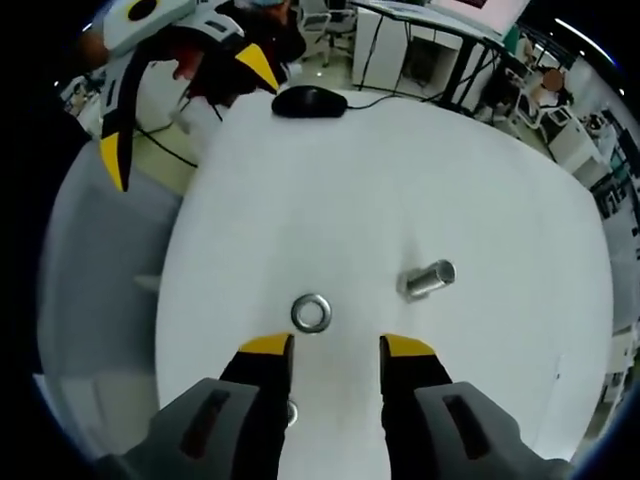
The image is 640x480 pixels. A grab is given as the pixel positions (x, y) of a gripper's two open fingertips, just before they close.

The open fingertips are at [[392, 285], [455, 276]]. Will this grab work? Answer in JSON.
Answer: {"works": true}

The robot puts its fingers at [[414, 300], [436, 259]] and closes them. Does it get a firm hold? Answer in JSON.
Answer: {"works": true}

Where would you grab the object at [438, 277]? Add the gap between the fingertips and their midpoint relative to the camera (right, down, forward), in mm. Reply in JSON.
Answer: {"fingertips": [[417, 257], [434, 304]], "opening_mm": 40, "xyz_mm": [78, 28, 152]}

